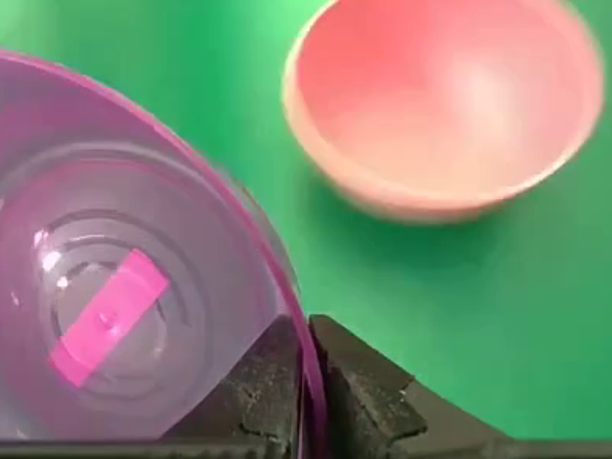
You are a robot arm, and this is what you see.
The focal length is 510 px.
Compute the depth of the spot at pixel 103,78 in camera coordinates. (in mm) Answer in JSON.
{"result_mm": 364}
What distance is the spot at pixel 346,338 from the camera at? (in mm) Answer in JSON.
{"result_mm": 92}
How much distance separates the camera from the spot at pixel 491,24? (in mm) Answer in JSON.
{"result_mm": 302}
